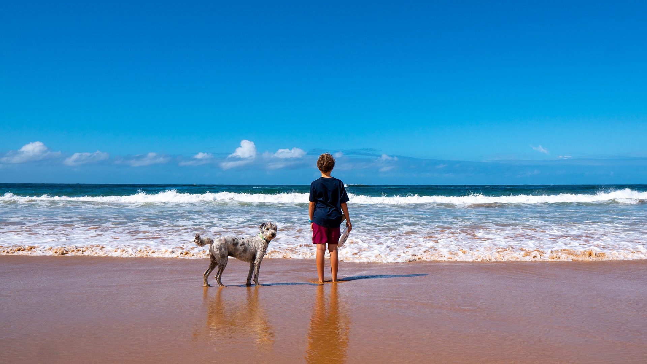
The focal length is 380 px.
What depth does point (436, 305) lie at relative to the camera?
4340 millimetres

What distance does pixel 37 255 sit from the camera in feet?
23.1

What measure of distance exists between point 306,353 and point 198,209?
1577 centimetres

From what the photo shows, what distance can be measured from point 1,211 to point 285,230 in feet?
42.5

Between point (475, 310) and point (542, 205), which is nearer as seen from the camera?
point (475, 310)

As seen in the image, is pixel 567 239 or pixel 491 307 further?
pixel 567 239

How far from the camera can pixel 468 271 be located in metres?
6.14

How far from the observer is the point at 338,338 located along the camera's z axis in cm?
333

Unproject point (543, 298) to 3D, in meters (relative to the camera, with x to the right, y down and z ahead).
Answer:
(2.69, 1.42, 4.64)

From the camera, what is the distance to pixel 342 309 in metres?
4.19

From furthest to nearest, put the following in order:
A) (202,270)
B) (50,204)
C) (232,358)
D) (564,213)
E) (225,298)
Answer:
(50,204) → (564,213) → (202,270) → (225,298) → (232,358)

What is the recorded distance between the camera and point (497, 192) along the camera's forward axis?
43375 mm

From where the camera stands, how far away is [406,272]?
6.15 meters

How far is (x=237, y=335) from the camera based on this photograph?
3402 mm

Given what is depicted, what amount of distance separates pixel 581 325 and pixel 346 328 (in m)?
2.30

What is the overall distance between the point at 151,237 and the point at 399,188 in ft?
141

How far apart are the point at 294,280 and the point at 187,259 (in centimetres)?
256

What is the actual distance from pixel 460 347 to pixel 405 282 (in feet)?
7.51

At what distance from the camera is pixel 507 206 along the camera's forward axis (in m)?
20.5

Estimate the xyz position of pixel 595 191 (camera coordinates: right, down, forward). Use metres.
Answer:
(29.25, 1.07, 40.88)

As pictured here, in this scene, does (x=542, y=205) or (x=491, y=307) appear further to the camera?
(x=542, y=205)

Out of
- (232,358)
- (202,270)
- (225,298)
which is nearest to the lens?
(232,358)

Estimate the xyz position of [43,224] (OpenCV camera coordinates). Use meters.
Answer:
(-7.97, 1.22, 10.83)
